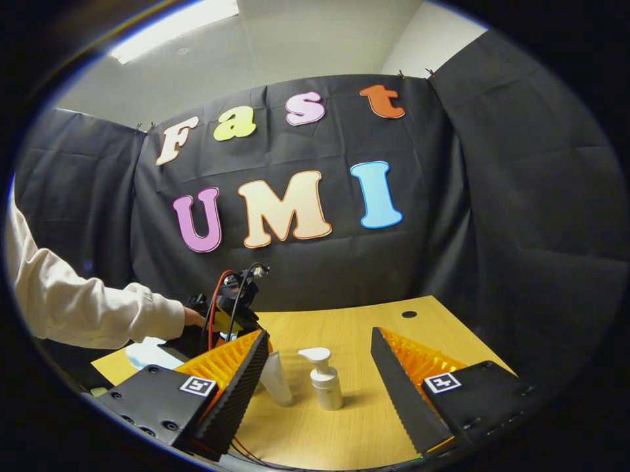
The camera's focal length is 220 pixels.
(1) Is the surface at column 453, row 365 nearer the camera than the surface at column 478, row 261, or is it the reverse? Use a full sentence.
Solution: In the depth comparison of the surface at column 453, row 365 and the surface at column 478, row 261, the closer one is the surface at column 453, row 365.
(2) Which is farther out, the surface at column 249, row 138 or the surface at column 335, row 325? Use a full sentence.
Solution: Checking the surface at column 249, row 138 against the surface at column 335, row 325, the farther from the camera turns out to be the surface at column 249, row 138.
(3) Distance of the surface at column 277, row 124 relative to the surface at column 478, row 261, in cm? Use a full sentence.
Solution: Measured in 3D, the distance from the surface at column 478, row 261 to the surface at column 277, row 124 is 121.3 cm.
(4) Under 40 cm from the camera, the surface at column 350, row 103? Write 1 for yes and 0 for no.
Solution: 0
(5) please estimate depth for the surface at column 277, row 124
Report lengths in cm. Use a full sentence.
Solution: The camera sees the surface at column 277, row 124 at a depth of 87.3 cm.
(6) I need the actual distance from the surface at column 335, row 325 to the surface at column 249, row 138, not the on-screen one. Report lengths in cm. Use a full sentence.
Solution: The Euclidean distance from the surface at column 335, row 325 to the surface at column 249, row 138 measures 100.7 cm.
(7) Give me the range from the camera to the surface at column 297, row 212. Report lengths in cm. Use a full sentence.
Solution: The image puts the surface at column 297, row 212 at a depth of 85.8 cm.
